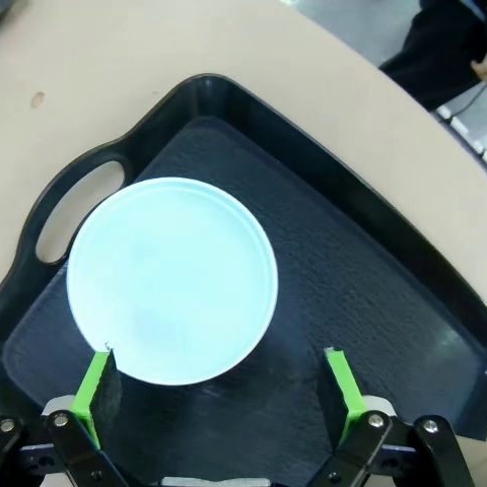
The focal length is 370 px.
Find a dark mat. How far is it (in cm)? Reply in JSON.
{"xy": [371, 275], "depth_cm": 26.9}
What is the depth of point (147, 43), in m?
0.280
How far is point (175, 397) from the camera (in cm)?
23.3
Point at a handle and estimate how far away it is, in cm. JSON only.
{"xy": [78, 208], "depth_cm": 24.8}
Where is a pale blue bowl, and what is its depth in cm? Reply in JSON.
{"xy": [170, 279], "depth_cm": 19.1}
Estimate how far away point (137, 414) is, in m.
0.228
